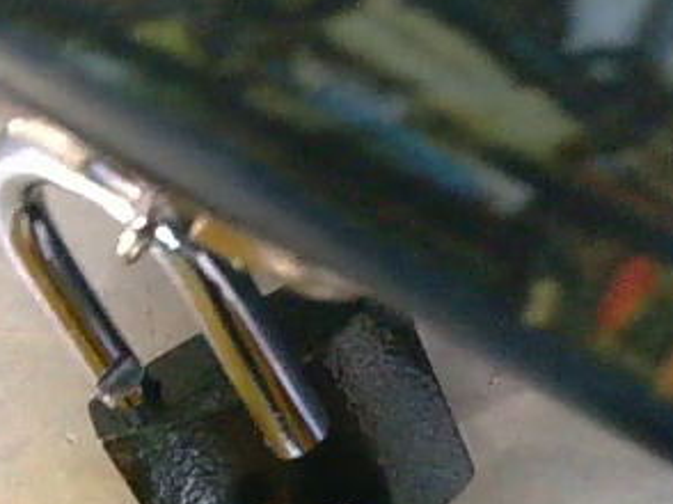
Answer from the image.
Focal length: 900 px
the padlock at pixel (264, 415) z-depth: 8 cm
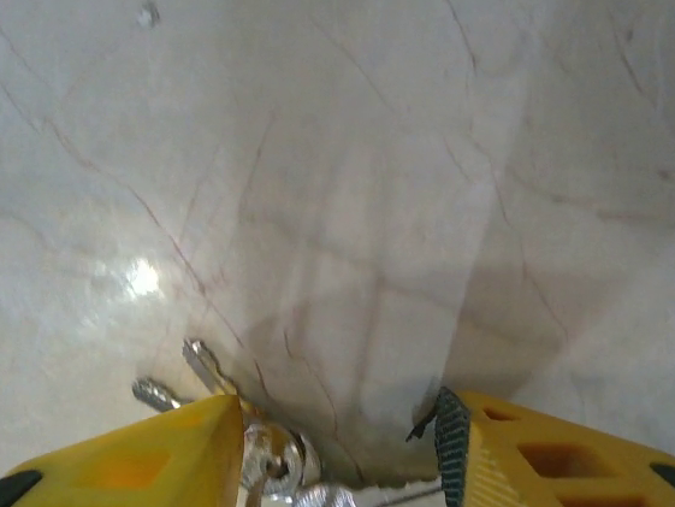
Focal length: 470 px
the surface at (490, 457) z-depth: 7 cm
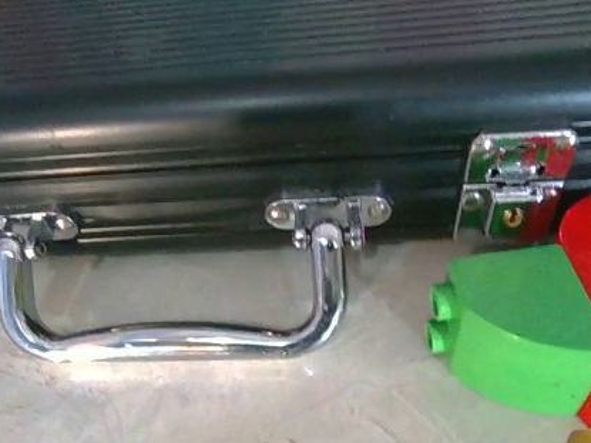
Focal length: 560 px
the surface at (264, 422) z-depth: 15 cm
